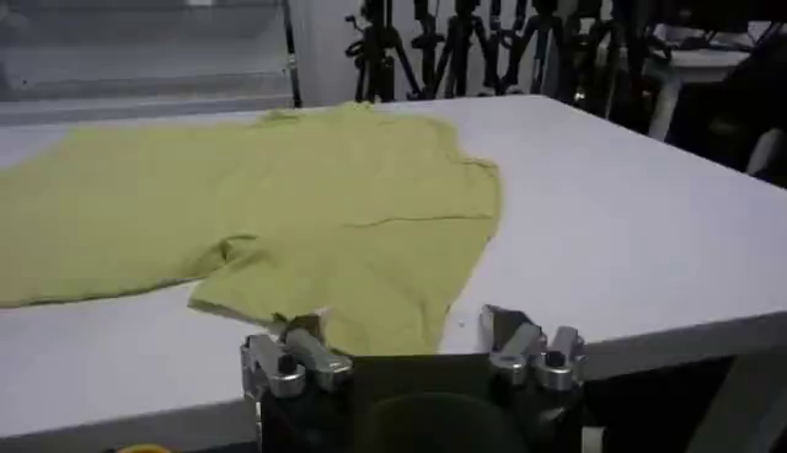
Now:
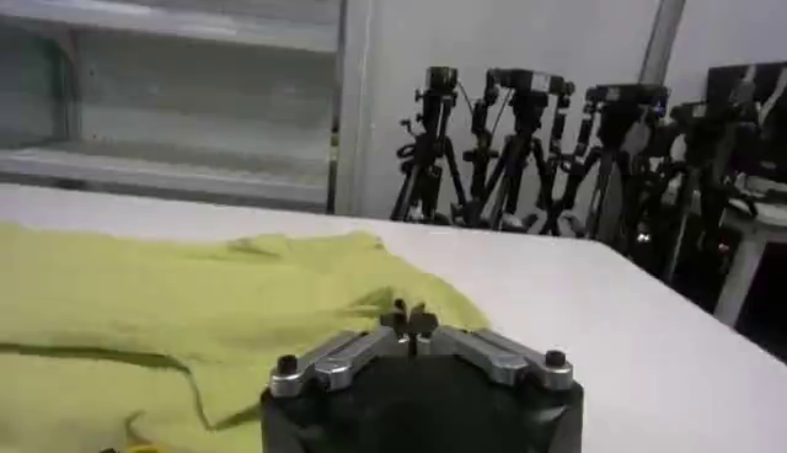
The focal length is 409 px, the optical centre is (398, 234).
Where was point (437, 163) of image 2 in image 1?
[388, 54]
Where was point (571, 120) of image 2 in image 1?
out of view
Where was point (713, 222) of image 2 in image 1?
[638, 73]
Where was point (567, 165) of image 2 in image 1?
[508, 40]
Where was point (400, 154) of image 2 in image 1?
[349, 53]
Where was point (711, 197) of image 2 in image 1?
[634, 50]
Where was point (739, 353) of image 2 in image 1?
[637, 144]
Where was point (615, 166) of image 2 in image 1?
[551, 34]
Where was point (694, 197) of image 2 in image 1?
[621, 54]
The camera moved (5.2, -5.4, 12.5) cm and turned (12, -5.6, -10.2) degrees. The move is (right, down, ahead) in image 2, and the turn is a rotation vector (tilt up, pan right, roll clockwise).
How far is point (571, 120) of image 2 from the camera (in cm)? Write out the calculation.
In image 1: out of view, so can't triangulate
Depth by eye ≈ 153.3 cm
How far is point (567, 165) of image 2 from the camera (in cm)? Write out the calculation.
In image 1: (508, 40)
Lens distortion: small
Without the rotation = (508, 40) rotated by (-12, 5.6, 10.2) degrees = (567, 156)
Parallax in y = 156 - 165 = -9 px, too small to triangulate
Depth by eye ≈ 132.6 cm
